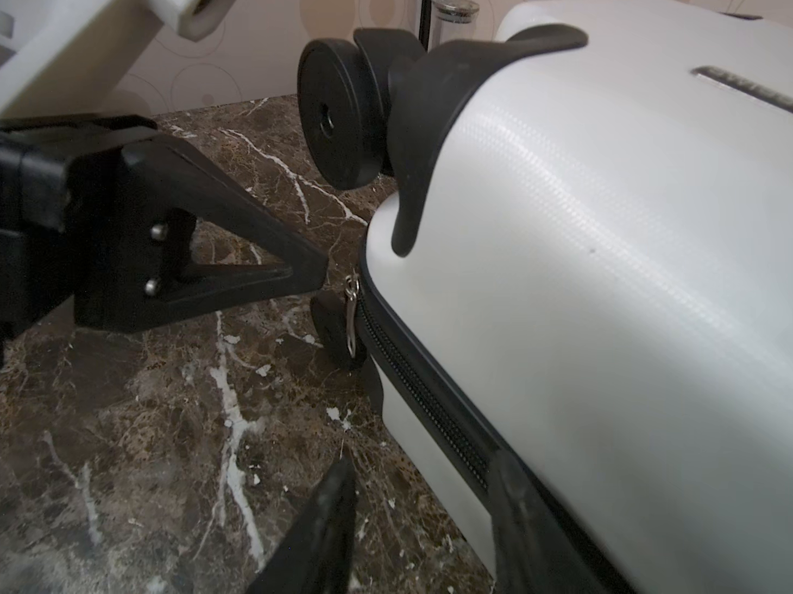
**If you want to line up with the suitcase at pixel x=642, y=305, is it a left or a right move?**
Right

